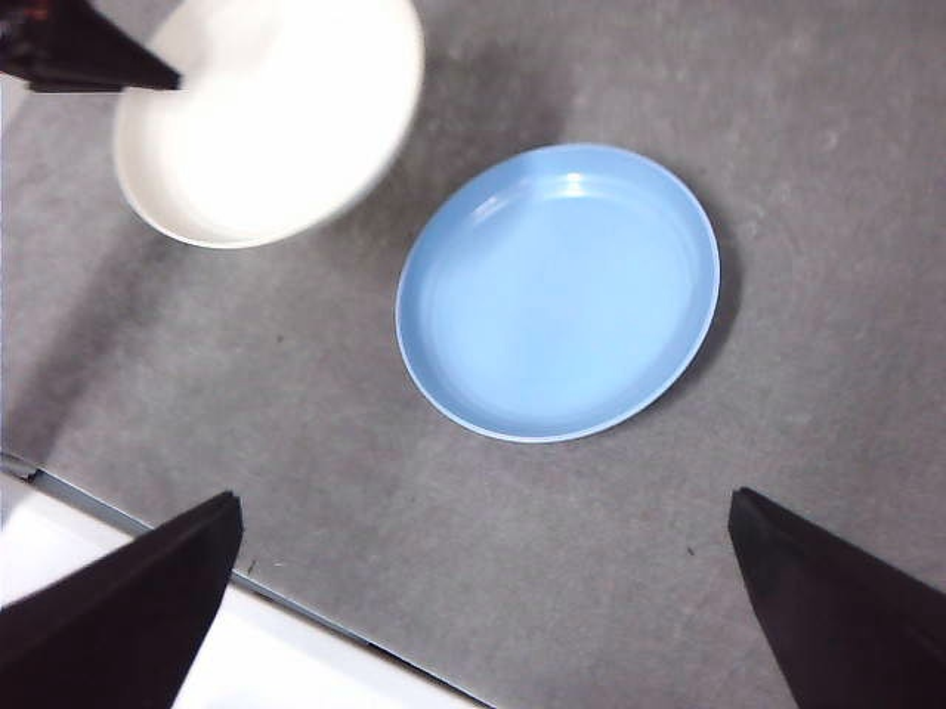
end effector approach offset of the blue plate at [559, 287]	302 millimeters
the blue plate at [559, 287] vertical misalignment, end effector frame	41 millimeters down
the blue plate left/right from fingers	47 millimeters right
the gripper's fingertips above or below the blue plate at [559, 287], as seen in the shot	below
